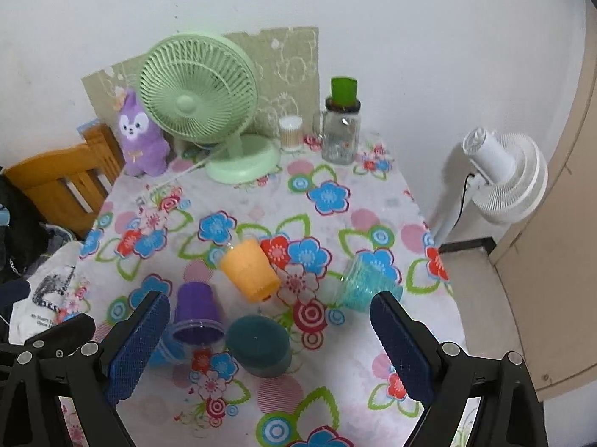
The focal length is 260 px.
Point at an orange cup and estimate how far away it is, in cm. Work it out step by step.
Pixel: (246, 265)
Endpoints: (233, 283), (268, 259)
Size in the image = √((268 - 233)² + (283 - 259)²) = 42 px
True size ≈ 5.8 cm
Distance from the camera = focal length × true size / size in the image = 260 × 5.8 / 42 = 35.9 cm
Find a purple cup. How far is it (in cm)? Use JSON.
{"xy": [197, 324], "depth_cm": 28.7}
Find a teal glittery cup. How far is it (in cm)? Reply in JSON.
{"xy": [361, 280], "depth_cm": 30.6}
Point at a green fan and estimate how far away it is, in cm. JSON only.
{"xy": [197, 86], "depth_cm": 34.1}
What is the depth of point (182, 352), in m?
0.311
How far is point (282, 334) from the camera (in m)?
0.238
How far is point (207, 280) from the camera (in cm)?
40.6
